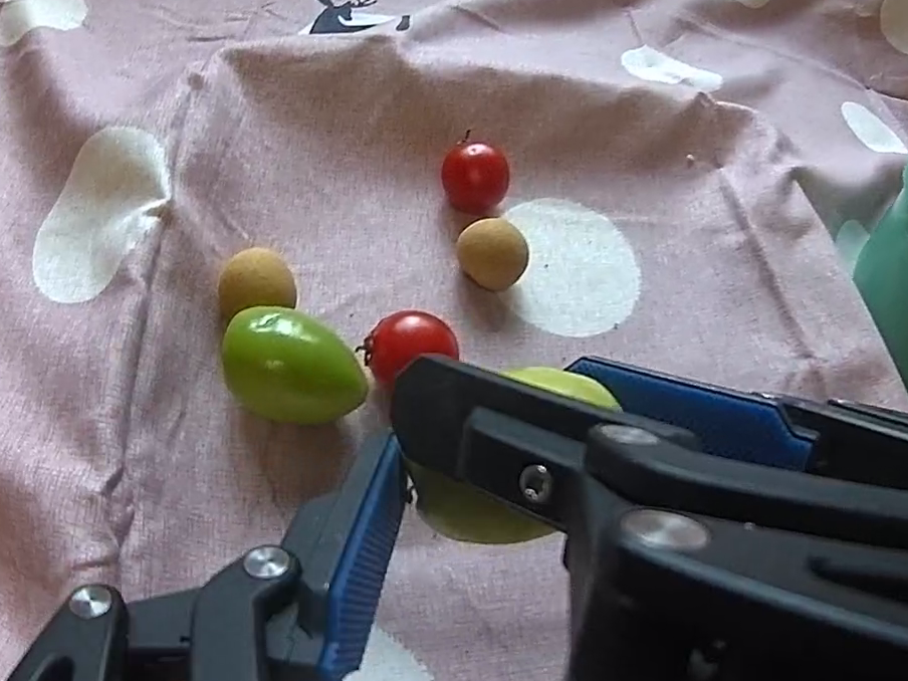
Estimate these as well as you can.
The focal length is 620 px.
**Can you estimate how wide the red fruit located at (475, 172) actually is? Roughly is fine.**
28 mm.

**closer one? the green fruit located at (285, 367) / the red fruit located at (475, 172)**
The green fruit.

